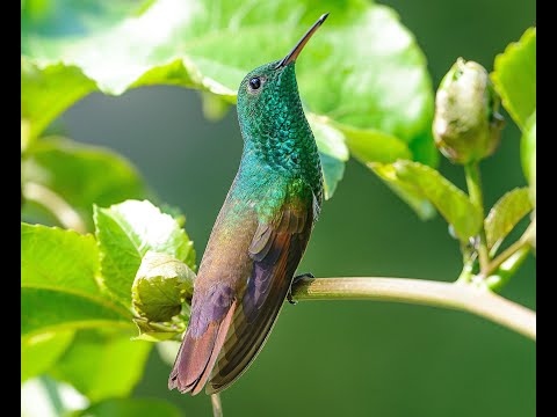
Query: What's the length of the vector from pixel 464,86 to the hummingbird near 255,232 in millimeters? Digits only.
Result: 59
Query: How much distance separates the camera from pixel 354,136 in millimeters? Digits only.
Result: 356
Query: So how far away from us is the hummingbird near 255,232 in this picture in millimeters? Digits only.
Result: 316
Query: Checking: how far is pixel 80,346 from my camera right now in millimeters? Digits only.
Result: 440
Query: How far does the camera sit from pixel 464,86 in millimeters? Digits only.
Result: 309
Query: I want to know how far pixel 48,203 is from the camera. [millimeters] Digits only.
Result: 450
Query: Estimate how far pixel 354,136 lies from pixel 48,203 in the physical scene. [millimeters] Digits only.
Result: 136
